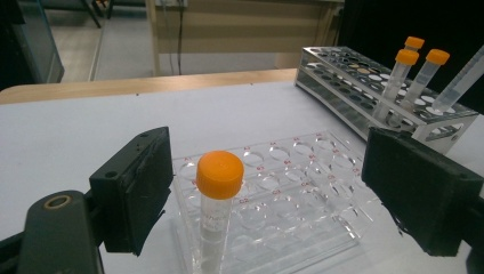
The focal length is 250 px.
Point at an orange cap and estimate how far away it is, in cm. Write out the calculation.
Pixel: (220, 166)
Endpoints: (220, 151), (220, 199)
Span in pixels = 199 - 151 = 48 px
Real span ≈ 2.2 cm
Distance = focal length · real span / span in pixels = 250 · 2.2 / 48 = 11.5 cm
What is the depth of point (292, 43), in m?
1.702
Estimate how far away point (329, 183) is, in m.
0.179
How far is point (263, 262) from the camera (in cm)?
17.3
